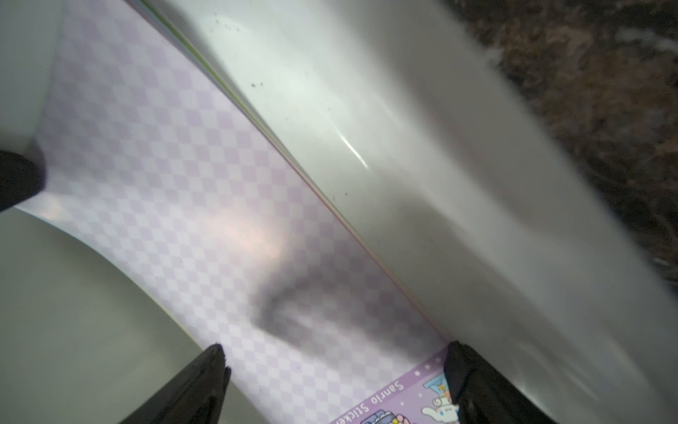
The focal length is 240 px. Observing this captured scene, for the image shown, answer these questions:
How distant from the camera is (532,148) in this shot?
97 mm

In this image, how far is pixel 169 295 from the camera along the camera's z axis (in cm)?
11.6

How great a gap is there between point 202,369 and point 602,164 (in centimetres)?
15.9

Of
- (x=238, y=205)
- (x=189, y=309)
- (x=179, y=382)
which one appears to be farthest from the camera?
(x=189, y=309)

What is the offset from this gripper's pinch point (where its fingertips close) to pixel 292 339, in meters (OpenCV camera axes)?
(-0.022, 0.005, 0.022)

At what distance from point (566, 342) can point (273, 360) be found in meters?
0.132

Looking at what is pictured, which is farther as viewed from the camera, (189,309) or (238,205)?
(189,309)

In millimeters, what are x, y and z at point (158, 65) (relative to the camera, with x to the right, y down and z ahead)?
(-61, -49, 81)

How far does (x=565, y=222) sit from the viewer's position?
95mm

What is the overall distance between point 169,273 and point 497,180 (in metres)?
0.151

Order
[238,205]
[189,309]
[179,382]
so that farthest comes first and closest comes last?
[189,309], [238,205], [179,382]

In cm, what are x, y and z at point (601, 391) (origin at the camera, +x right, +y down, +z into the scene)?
(10.8, 6.5, 9.6)

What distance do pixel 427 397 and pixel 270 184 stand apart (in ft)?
0.366

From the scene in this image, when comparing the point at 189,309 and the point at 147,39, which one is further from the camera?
the point at 189,309

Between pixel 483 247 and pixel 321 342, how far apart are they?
0.085 meters

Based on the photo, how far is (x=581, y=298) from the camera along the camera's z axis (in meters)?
0.096

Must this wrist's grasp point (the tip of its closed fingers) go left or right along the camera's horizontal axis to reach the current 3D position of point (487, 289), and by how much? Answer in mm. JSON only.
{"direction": "right", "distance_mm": 66}

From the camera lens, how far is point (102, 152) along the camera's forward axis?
9.3cm

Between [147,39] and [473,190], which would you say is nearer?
[147,39]

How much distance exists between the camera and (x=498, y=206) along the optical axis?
10.1cm

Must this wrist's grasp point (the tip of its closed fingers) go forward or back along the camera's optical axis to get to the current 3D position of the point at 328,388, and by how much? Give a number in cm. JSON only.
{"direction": "forward", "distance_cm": 2.4}

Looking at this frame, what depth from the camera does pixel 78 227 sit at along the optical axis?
109 mm

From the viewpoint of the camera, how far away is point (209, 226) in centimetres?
9.8

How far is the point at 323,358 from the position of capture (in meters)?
0.117

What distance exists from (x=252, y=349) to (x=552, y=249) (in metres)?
0.144

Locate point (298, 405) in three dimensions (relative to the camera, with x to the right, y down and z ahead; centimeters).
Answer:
(-2.0, 9.3, 12.6)

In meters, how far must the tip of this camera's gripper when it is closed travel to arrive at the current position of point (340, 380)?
0.033
